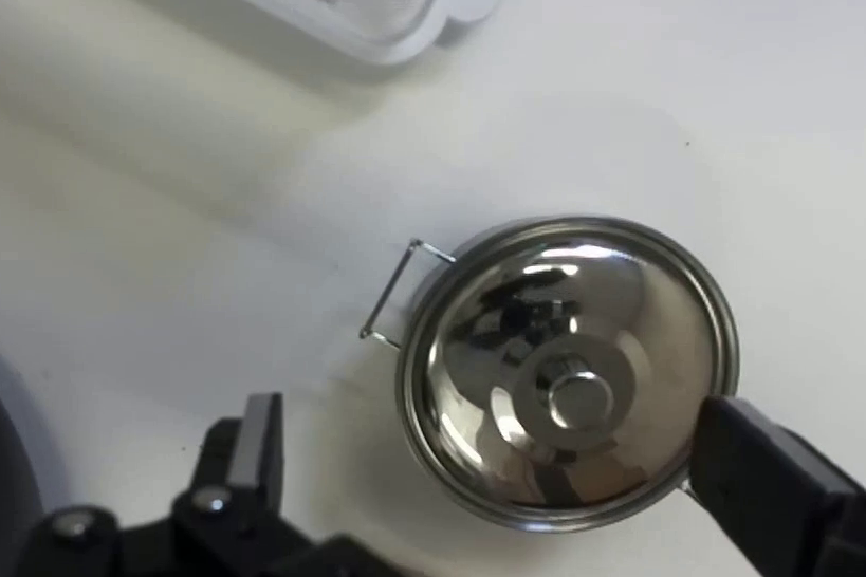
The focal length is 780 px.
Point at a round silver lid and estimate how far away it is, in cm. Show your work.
Pixel: (572, 350)
Endpoints: (480, 513), (645, 228)
Size in pixels = sqrt((645 - 480)^2 + (513 - 228)^2) = 329 px
Real size ≈ 9.8 cm
Depth = focal length * real size / size in pixels = 780 * 9.8 / 329 = 23.2 cm
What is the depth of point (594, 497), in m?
0.236
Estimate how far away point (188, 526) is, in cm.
10.9
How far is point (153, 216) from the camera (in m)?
0.255
